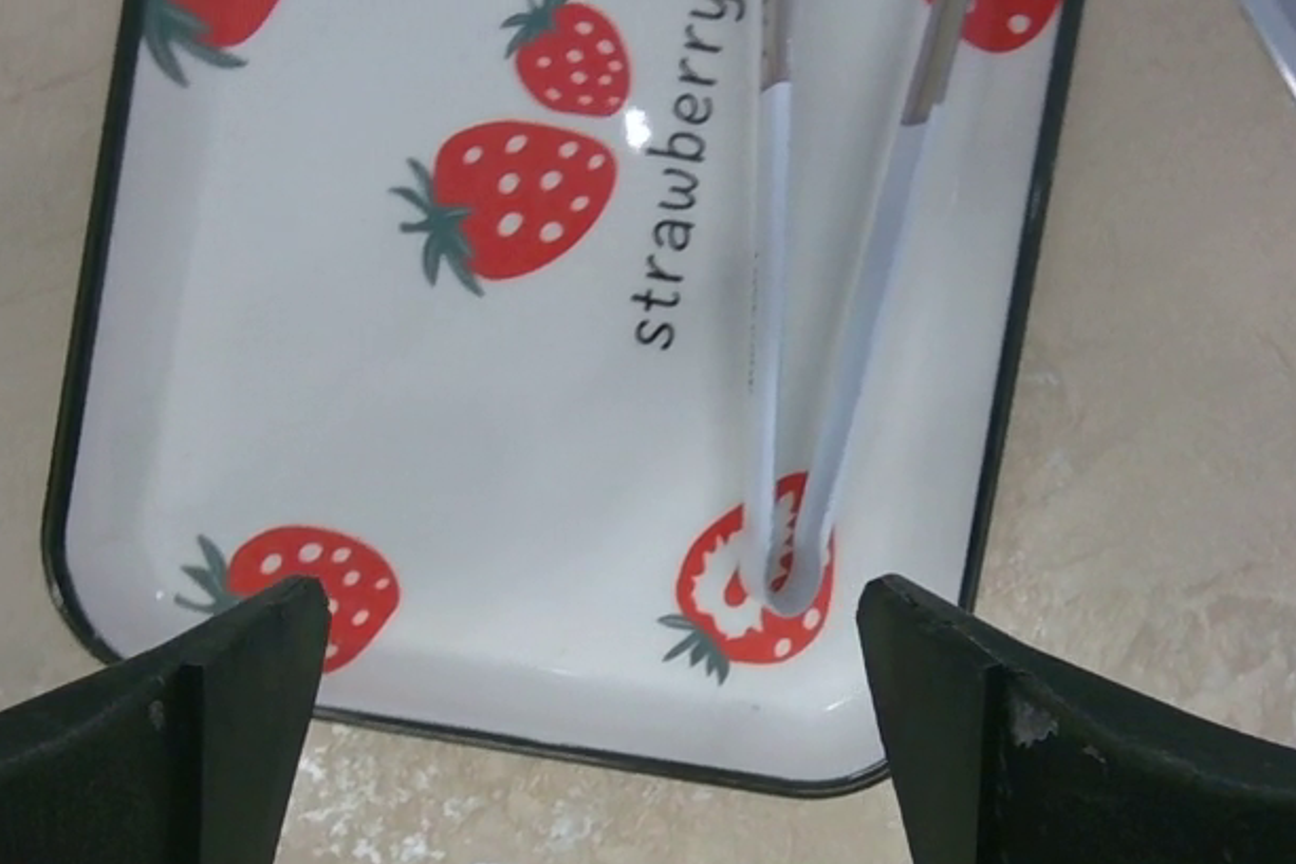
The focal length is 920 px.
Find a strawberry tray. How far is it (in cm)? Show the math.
Location: (324, 360)
Edge pixels: (86, 253), (1011, 399)
Apparent size = √((1011 - 86)² + (399 - 253)²) = 936 px
True size ≈ 26.5 cm
Distance = focal length · true size / apparent size = 920 · 26.5 / 936 = 26.0 cm
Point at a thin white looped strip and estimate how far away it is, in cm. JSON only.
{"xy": [872, 317], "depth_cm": 27.1}
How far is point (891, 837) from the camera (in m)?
0.281
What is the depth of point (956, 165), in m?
0.269
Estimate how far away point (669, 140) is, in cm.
26.9
